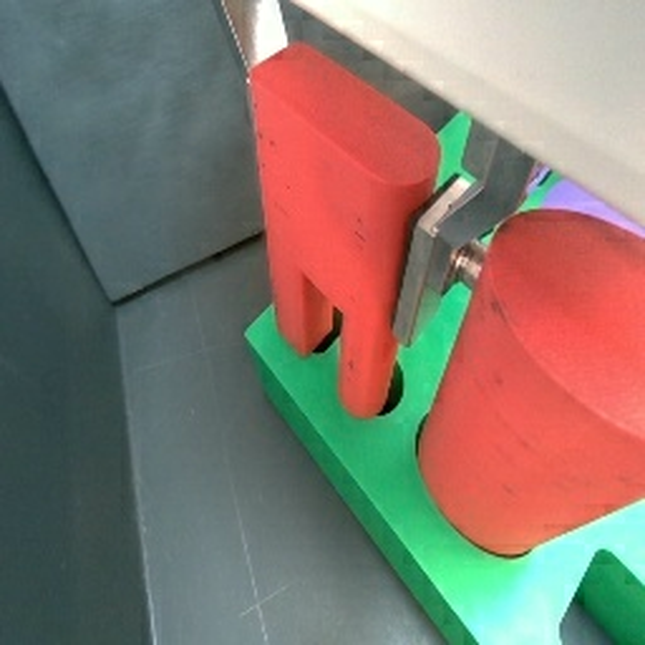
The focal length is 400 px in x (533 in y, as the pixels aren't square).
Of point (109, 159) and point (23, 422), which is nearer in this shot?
point (23, 422)

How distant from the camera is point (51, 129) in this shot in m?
0.253

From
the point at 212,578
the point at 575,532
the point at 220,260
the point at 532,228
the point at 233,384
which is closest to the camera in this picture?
the point at 532,228

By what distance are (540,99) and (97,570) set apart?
215 mm

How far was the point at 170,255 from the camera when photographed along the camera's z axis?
0.283 metres

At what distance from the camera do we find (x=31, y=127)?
0.823 ft

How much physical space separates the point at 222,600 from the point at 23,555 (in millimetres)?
89

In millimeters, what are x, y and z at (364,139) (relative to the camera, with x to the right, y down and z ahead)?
(14, -40, 114)

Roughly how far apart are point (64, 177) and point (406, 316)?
0.246 meters

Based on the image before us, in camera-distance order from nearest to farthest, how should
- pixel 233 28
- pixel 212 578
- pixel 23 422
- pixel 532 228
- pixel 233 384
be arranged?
pixel 532 228, pixel 233 28, pixel 23 422, pixel 212 578, pixel 233 384

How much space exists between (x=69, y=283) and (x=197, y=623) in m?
0.170

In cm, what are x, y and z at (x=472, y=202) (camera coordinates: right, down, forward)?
(4.1, -2.4, 10.3)

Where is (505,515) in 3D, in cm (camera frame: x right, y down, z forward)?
(5.9, 4.4, 12.1)

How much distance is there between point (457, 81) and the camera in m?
0.072

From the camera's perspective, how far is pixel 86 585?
174mm

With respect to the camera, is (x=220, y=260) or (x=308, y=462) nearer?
(x=308, y=462)

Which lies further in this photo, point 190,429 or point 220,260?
point 220,260

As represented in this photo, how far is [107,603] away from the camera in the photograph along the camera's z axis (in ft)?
0.590

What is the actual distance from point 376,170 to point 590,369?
0.204 ft

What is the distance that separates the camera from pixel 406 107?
11.96 inches

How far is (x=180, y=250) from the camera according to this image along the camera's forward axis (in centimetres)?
28.4

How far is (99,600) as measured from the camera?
177mm

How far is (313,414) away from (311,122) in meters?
0.101
